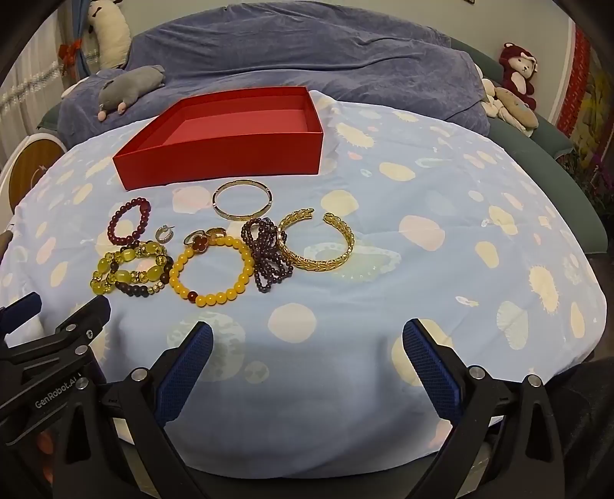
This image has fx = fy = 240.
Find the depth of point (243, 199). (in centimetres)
21.5 cm
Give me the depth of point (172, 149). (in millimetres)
196 mm
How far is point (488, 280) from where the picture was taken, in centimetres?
16.9 cm
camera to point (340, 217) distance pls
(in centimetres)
20.4 cm
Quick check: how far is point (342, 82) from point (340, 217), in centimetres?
92.6 cm
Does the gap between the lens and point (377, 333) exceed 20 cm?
no
